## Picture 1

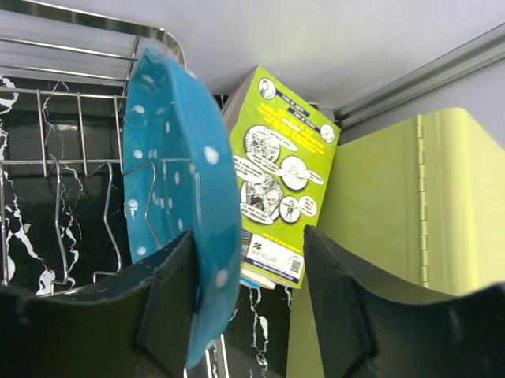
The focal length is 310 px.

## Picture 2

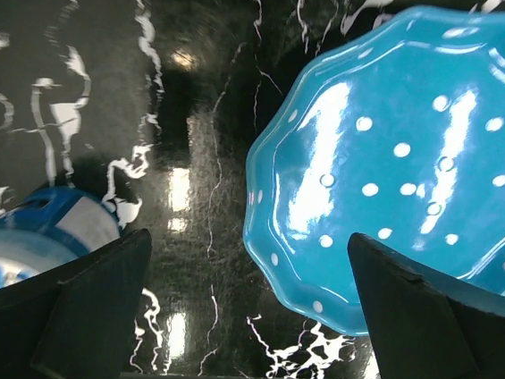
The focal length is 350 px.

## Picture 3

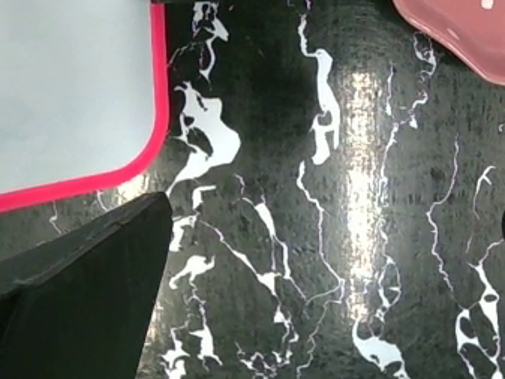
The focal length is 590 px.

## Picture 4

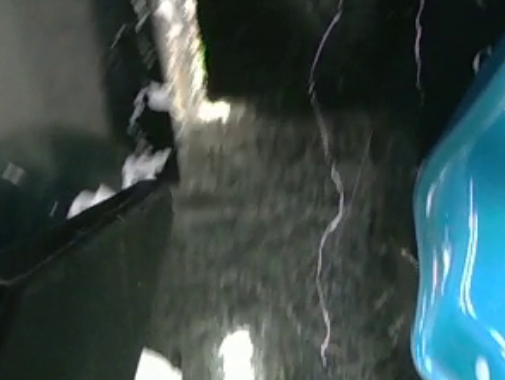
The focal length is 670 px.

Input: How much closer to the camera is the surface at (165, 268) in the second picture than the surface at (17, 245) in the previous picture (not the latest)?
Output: 4.2 centimeters
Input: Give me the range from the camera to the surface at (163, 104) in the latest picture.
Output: 15.0 centimeters
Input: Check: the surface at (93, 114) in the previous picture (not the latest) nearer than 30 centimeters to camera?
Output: yes
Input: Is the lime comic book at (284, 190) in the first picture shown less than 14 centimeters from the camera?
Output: no
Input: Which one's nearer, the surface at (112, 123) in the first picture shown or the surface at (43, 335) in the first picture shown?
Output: the surface at (43, 335) in the first picture shown
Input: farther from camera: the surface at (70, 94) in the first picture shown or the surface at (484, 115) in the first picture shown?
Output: the surface at (484, 115) in the first picture shown
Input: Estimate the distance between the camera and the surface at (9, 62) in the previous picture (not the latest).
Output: 19.0 centimeters
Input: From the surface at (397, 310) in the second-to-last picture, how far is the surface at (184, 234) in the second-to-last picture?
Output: 11.2 centimeters
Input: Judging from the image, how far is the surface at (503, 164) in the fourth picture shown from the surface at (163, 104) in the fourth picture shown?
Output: 7.7 centimeters
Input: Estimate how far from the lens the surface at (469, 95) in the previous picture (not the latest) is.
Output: 26.3 centimeters
